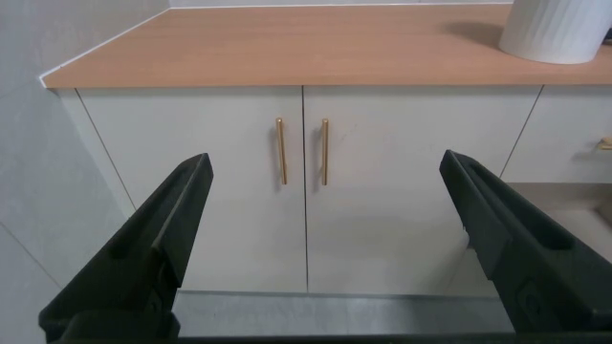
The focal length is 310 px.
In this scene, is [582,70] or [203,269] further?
[203,269]

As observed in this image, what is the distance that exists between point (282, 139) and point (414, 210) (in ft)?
1.14

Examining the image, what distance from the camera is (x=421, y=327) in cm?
95.5

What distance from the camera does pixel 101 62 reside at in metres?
0.57

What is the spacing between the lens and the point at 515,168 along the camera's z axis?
61.3cm

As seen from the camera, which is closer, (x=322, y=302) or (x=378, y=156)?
(x=378, y=156)

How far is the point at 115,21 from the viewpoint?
0.69m

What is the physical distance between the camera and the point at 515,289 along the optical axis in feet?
0.27

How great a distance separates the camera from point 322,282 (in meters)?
0.90

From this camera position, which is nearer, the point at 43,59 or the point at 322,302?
the point at 43,59

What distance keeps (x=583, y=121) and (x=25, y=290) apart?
97.3 cm

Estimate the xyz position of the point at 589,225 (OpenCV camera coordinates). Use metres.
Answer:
(0.712, 0.127, 0.777)

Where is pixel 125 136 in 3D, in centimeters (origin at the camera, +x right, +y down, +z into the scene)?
(-33.3, -7.3, 58.7)

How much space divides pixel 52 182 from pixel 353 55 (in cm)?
57.2

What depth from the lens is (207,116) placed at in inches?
21.75

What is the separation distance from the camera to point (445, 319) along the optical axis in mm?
975

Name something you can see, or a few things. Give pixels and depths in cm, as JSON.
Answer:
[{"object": "cabinet doors", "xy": [229, 210], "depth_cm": 71.0}]

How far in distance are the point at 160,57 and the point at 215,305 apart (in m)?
0.77
